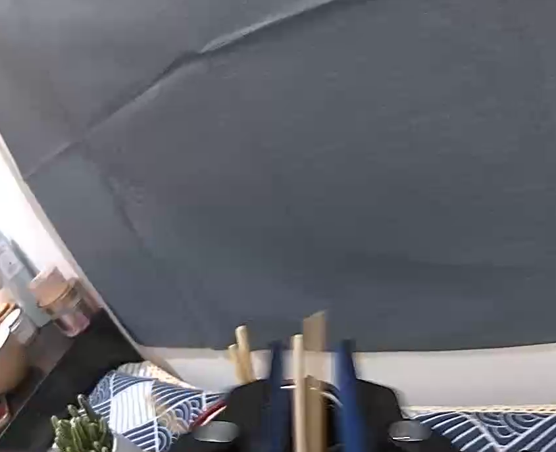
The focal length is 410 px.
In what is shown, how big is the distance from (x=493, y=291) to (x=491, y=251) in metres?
0.040

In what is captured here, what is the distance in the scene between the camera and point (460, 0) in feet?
0.606

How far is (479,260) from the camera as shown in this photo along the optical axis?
0.272 metres

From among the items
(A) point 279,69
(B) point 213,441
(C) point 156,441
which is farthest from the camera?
(C) point 156,441

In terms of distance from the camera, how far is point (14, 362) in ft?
1.582

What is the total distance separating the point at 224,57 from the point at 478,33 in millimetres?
168

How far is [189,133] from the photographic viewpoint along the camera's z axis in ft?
1.042

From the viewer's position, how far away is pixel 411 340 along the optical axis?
34.9cm

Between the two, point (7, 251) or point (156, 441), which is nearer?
point (156, 441)

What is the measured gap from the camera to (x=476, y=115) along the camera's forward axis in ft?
0.715

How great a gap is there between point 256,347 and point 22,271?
46.1 cm

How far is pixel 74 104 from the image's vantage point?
35.8 cm

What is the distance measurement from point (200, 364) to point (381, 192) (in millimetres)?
381

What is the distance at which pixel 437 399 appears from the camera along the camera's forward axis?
34.0 centimetres

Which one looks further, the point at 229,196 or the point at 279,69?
the point at 229,196

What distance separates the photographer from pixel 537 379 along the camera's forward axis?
280 millimetres

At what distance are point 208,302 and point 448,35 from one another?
35.6cm

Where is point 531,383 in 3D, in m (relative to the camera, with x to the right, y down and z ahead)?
(0.220, 0.134, 0.281)

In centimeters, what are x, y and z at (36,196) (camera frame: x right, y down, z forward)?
(-33.7, -4.6, 49.2)

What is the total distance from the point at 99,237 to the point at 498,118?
17.50 inches

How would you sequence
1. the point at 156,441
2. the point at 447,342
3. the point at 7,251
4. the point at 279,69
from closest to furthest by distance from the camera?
the point at 279,69 → the point at 447,342 → the point at 156,441 → the point at 7,251

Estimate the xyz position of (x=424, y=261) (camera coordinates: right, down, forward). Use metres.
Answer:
(0.111, 0.026, 0.294)

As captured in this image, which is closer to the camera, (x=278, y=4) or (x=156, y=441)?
(x=278, y=4)
